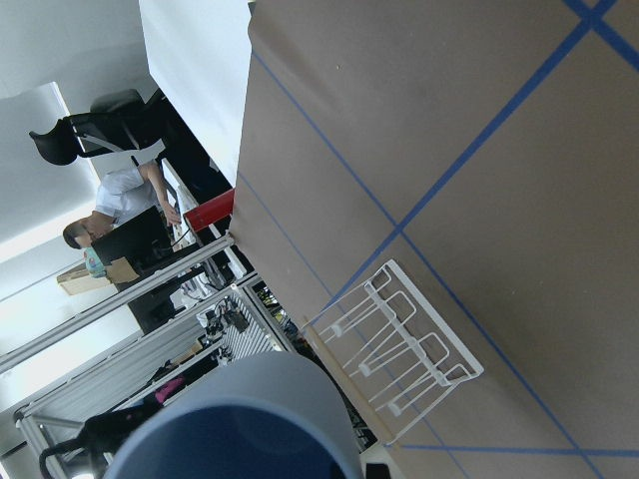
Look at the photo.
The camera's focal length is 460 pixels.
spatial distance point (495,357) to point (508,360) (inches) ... 0.9
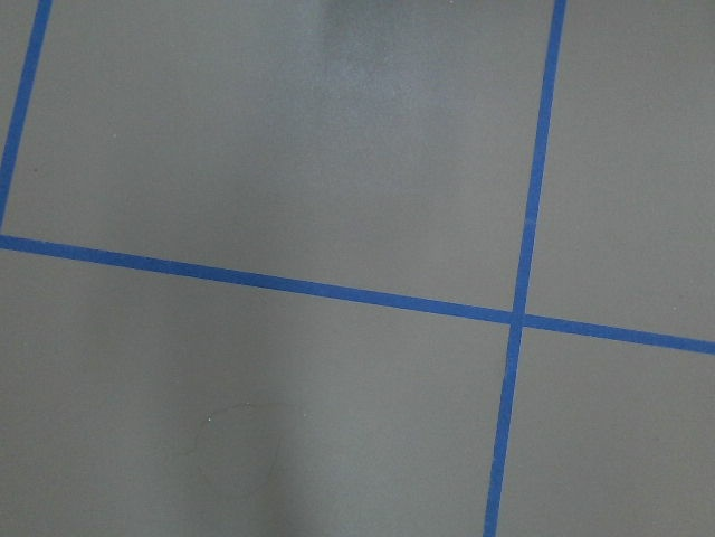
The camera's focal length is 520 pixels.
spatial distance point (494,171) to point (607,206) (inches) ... 3.8
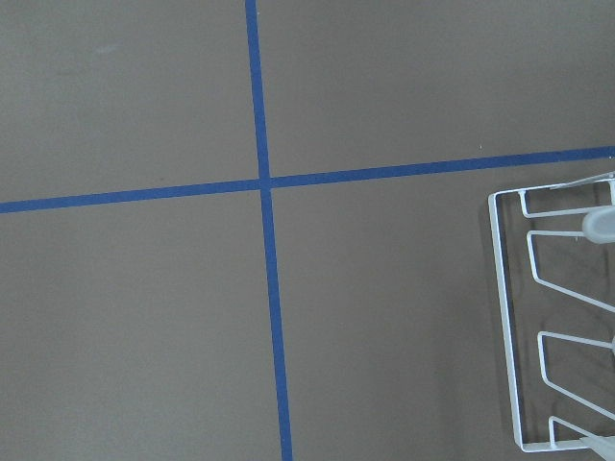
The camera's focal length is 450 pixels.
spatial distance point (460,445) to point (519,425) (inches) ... 2.1
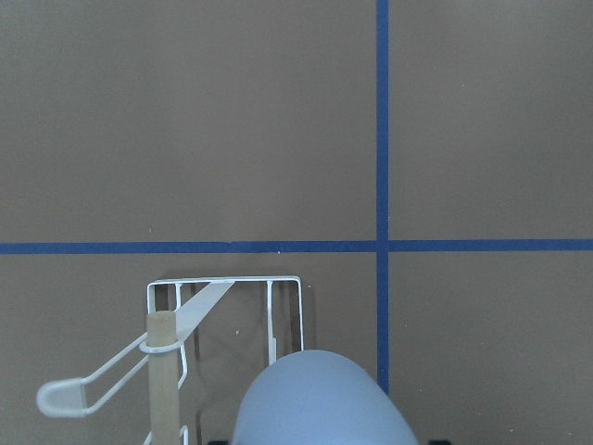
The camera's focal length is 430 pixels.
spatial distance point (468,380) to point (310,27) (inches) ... 13.1
